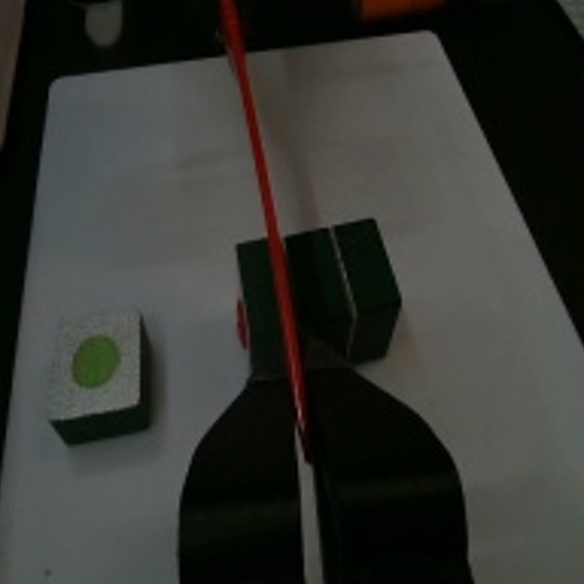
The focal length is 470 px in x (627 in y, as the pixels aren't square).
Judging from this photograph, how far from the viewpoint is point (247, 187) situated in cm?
26.3

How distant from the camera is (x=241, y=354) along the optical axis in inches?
8.43

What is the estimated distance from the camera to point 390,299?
0.185 m

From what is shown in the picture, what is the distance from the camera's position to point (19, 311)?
22.9cm

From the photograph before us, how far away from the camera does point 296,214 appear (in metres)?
0.257
